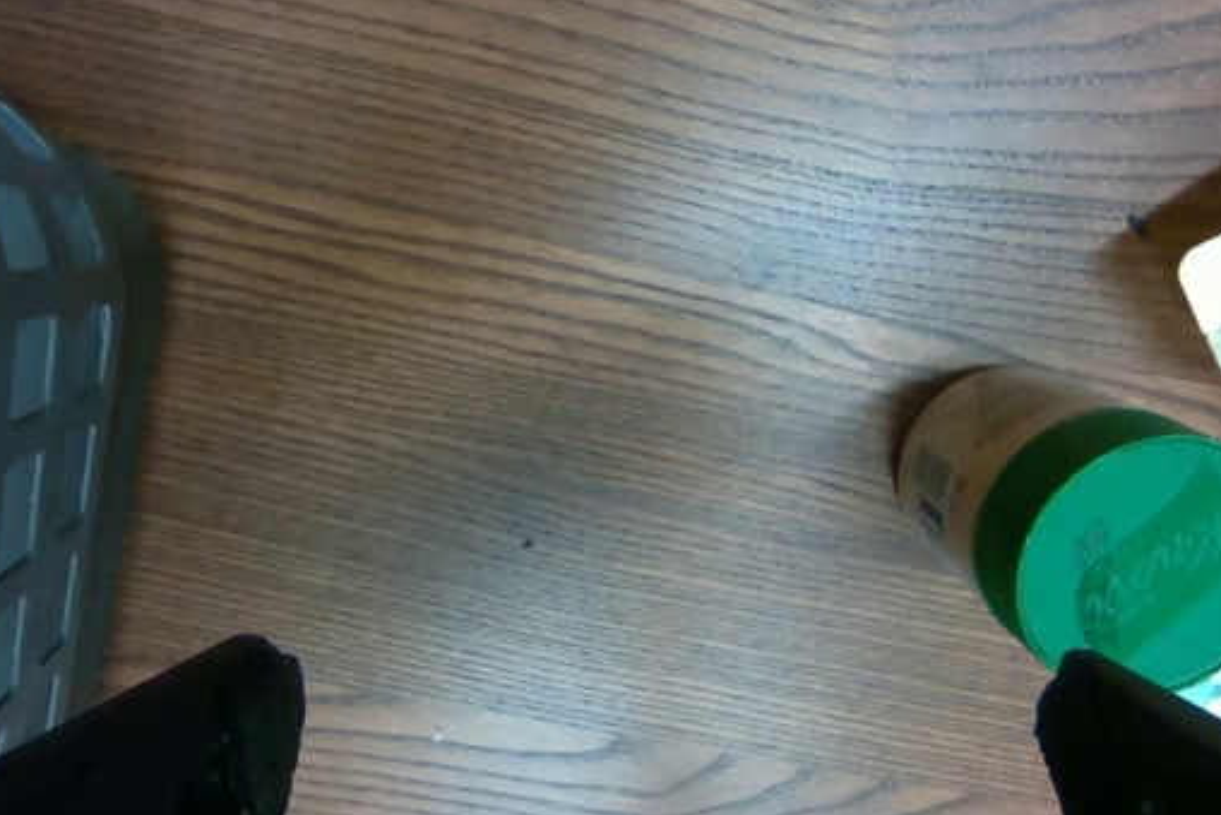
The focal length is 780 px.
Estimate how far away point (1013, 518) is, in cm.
18.2
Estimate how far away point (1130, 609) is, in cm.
18.0
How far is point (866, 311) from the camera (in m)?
0.25
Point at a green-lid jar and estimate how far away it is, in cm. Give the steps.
Position in the image: (1106, 518)
Edges: (1041, 659), (1135, 409)
Apparent span = sqrt((1135 - 1041)**2 + (659 - 409)**2) = 267 px
Actual span ~ 6.3 cm
Depth = focal length * actual span / apparent span = 780 * 6.3 / 267 = 18.4 cm
